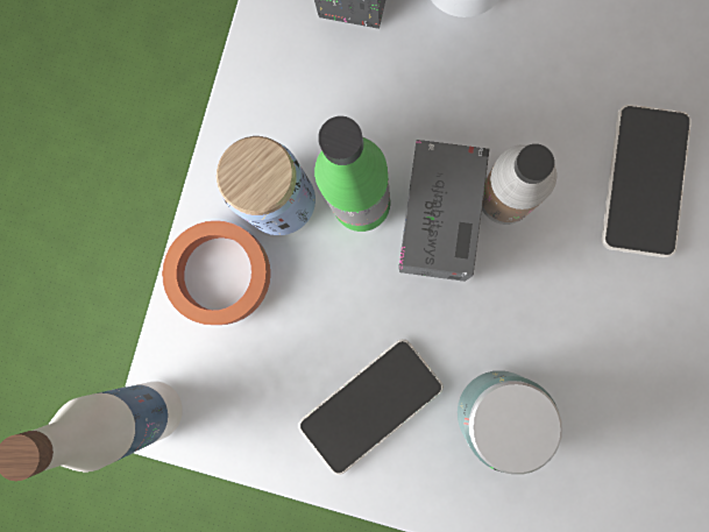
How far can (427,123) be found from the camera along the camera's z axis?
0.660 metres

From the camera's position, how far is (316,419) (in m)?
0.632

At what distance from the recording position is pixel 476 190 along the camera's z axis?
0.571 meters

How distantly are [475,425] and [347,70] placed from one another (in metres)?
0.385

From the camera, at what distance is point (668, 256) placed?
2.043 feet

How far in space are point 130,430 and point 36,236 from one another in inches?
51.53

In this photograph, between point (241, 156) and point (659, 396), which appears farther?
point (659, 396)

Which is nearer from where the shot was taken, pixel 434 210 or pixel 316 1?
pixel 434 210

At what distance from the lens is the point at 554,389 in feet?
2.052

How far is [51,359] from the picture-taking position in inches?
63.84

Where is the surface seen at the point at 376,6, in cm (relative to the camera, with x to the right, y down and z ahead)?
(2.2, -25.6, 62.6)

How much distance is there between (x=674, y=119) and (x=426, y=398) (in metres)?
0.378

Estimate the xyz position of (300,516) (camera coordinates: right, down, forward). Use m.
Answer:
(-0.129, 0.607, 1.539)

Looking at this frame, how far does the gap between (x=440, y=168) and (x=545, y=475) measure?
1.044ft

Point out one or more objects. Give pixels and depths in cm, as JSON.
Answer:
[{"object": "jar", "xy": [266, 185], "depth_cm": 54.3}, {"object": "bottle", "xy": [352, 175], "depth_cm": 47.2}, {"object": "phone", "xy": [646, 181], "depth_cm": 63.0}]

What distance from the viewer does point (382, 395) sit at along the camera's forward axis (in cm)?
62.9

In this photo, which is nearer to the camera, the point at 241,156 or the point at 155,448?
the point at 241,156

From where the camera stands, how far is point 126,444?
0.523 metres
